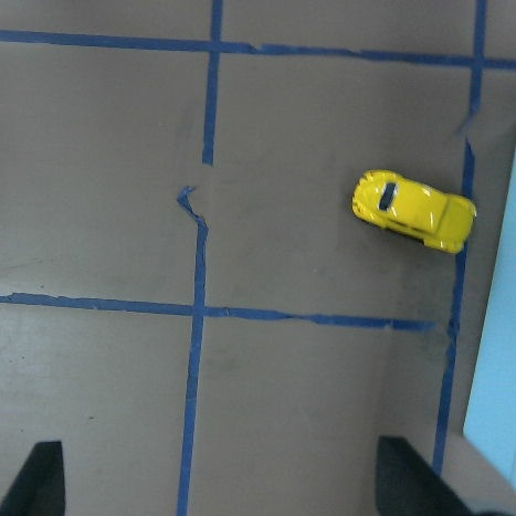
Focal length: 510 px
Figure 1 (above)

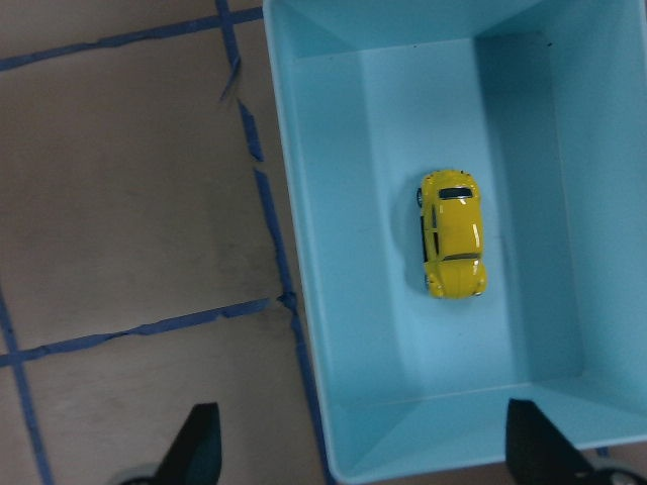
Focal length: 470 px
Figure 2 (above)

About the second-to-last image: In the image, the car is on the right.
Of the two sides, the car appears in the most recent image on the right.
